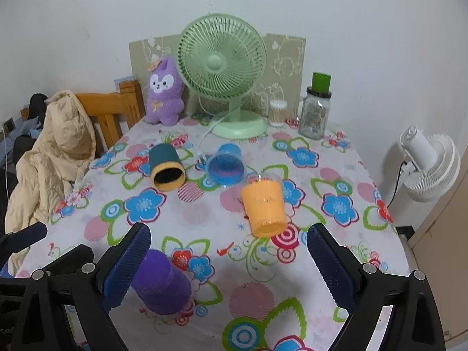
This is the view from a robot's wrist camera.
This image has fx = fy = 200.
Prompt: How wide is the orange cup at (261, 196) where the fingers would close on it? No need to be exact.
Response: about 0.06 metres

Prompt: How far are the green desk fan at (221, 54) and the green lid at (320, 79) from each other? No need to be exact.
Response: about 0.27 metres

